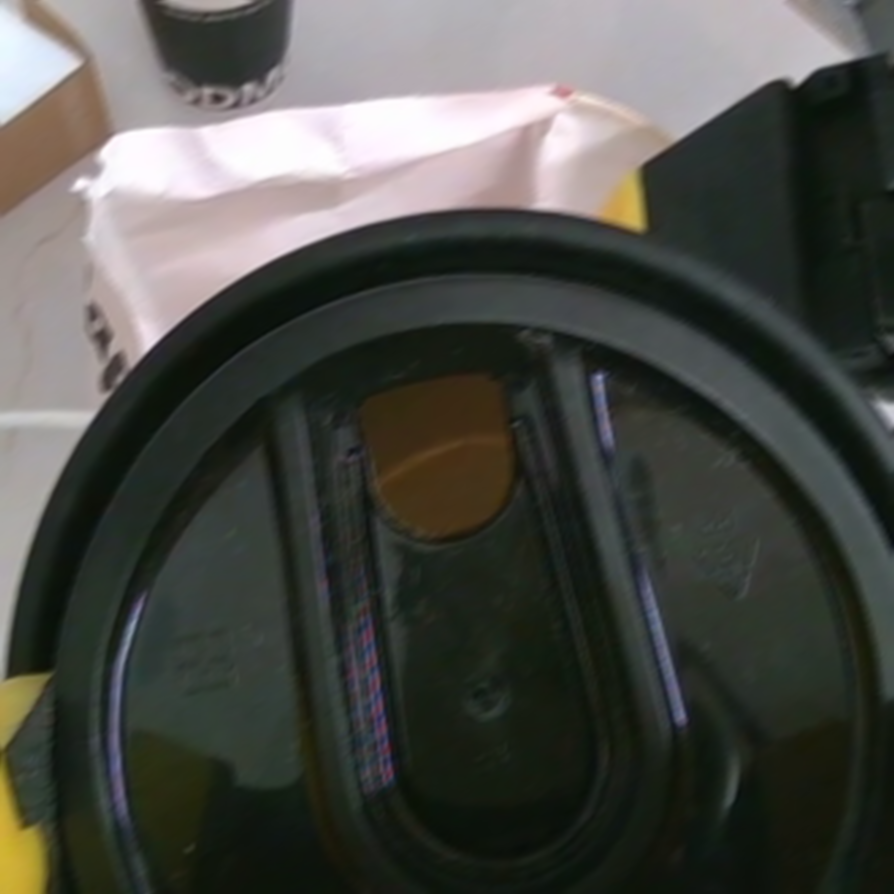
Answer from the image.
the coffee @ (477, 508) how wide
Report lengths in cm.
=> 1.3 centimeters
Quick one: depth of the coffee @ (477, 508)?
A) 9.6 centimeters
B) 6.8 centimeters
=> A
